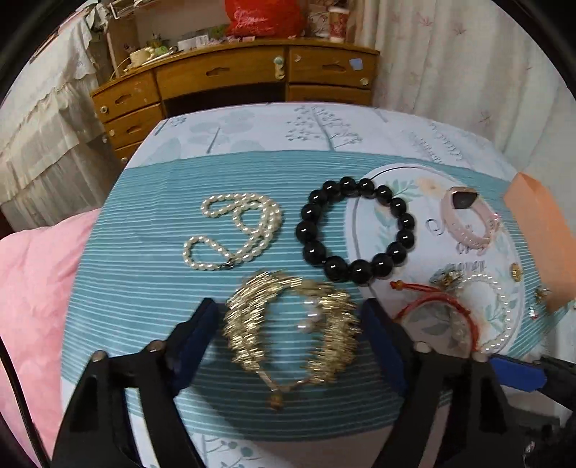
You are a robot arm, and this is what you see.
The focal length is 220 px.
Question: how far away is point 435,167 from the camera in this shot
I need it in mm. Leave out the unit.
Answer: 203

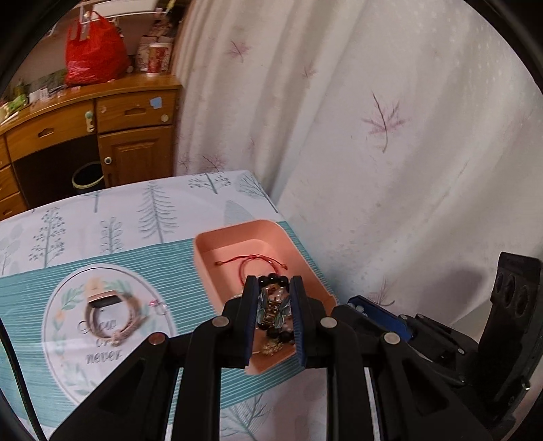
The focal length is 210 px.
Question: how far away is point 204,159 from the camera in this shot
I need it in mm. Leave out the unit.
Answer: 598

